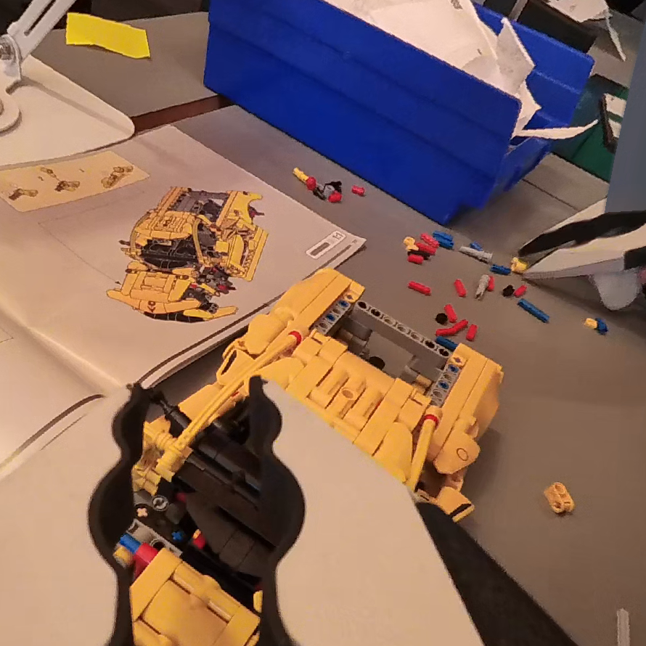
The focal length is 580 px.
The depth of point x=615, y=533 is 0.328 metres.
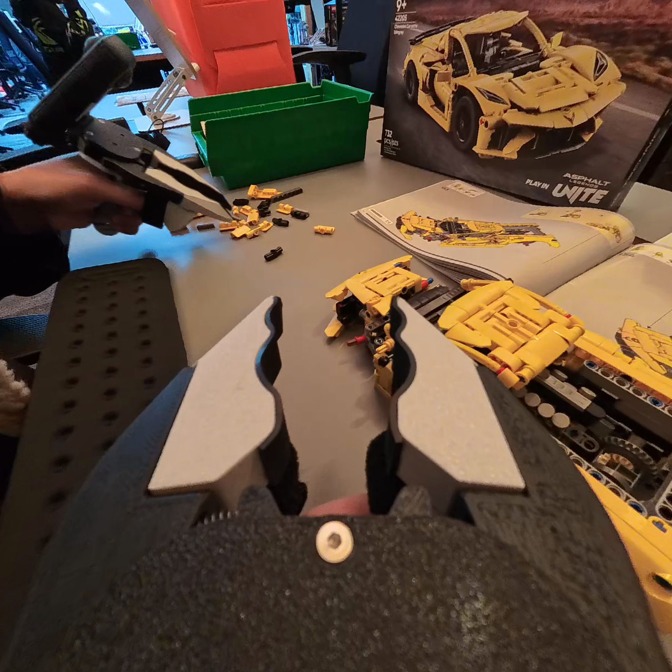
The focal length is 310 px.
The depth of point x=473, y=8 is 0.373 metres.
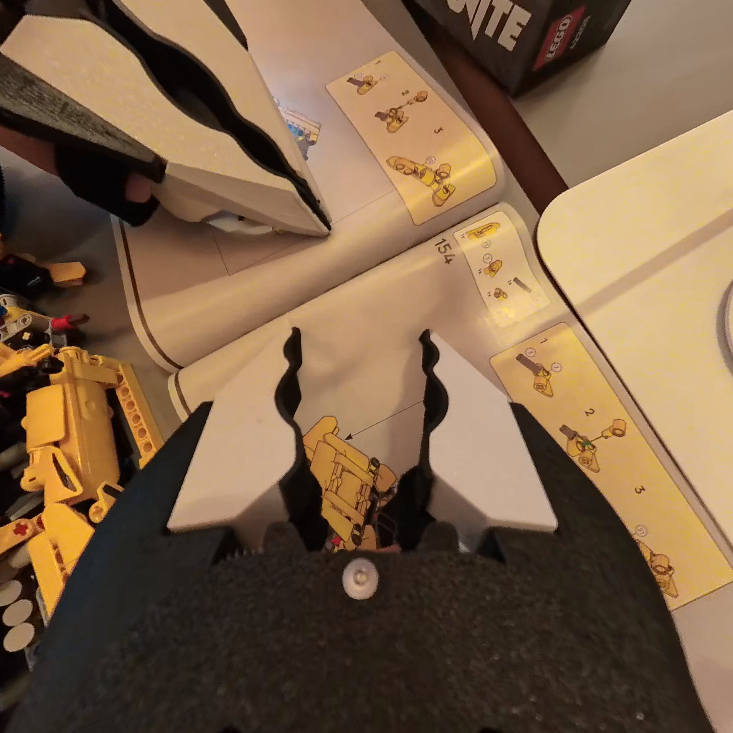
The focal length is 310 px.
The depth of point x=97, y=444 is 0.134 metres.
